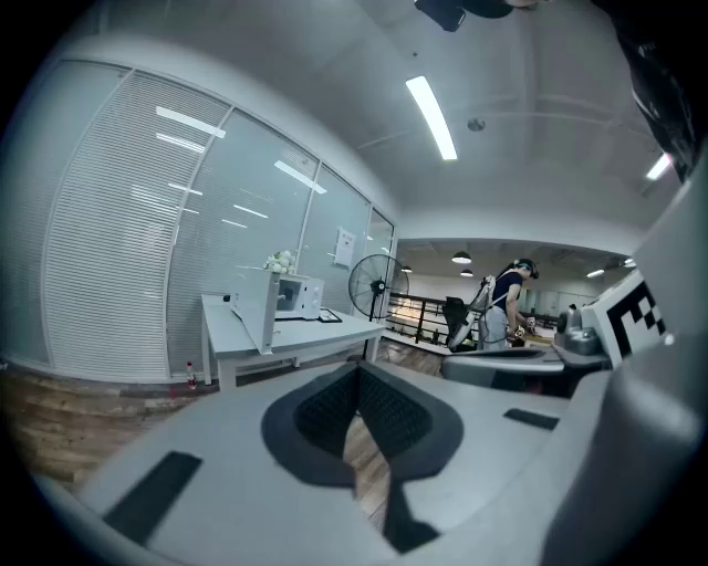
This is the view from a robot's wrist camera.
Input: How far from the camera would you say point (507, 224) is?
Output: 1.99 m
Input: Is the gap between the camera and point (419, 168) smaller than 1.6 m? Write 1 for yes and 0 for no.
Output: 0
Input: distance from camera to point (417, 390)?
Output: 0.07 m
